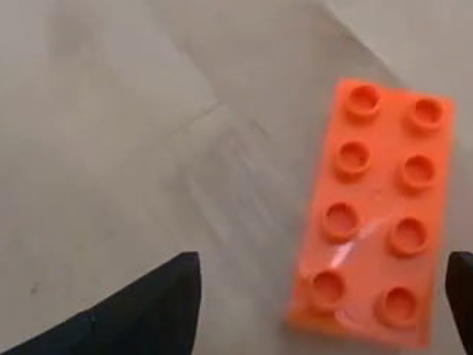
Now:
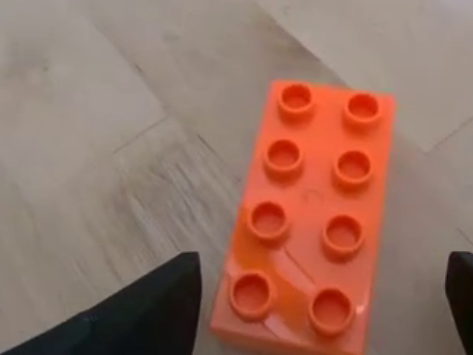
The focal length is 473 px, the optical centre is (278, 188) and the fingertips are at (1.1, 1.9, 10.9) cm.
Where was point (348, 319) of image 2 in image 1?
[414, 315]
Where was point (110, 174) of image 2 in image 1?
[168, 159]
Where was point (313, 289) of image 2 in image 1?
[381, 287]
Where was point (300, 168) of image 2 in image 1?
[368, 170]
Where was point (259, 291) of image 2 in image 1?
[330, 287]
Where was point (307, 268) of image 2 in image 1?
[376, 266]
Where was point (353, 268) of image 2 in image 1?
[418, 267]
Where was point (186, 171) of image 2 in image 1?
[243, 158]
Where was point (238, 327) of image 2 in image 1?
[309, 321]
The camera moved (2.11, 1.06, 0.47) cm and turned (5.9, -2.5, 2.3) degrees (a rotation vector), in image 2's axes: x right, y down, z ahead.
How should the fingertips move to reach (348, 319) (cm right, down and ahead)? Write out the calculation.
In image 1: (414, 315)
Lens distortion: small
Corrected for the turn = (414, 315) rotated by (-5.9, 2.5, -2.3) degrees = (448, 365)
Parallax in x = 448 - 348 = 100 px
Pixels from centre = 448 - 278 = 170 px
Depth = (focal length · move right - pixels from centre · move ahead) / parallax = (473 · 2.11 - 170 · 0.47) / 100 = (998.03 - 79.9) / 100 = 918.13 / 100 = 9.2 cm
Right of the camera = (x - centre x) · depth / focal length = (348 - 278) · 9.2 / 473 = 1.4 cm
Down from the camera = (y - centre y) · depth / focal length = (319 - 188) · 9.2 / 473 = 2.5 cm
Offset = (right, down, depth) - fingertips = (1.4, 2.5, 9.2) - (1.1, 1.9, 10.9) = (0.3, 0.6, -1.7) cm
Between the fingers? yes
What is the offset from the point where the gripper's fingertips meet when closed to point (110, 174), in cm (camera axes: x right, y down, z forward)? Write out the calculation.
In image 1: (168, 159)
Lens distortion: small
Corrected for the turn = (168, 159) rotated by (-5.9, 2.5, -2.3) degrees = (190, 212)
Parallax in x = 190 - 110 = 80 px
Pixels from centre = 190 - 278 = -88 px
Depth = (focal length · move right - pixels from centre · move ahead) / parallax = (473 · 2.11 - (-88) · 0.47) / 80 = (998.03 - (-41.36)) / 80 = 1039.39 / 80 = 13.0 cm
Right of the camera = (x - centre x) · depth / focal length = (110 - 278) · 13.0 / 473 = -4.6 cm
Down from the camera = (y - centre y) · depth / focal length = (174 - 188) · 13.0 / 473 = -0.4 cm
Offset = (right, down, depth) - fingertips = (-4.6, -0.4, 13.0) - (1.1, 1.9, 10.9) = (-5.7, -2.3, 2.1) cm
Between the fingers? no
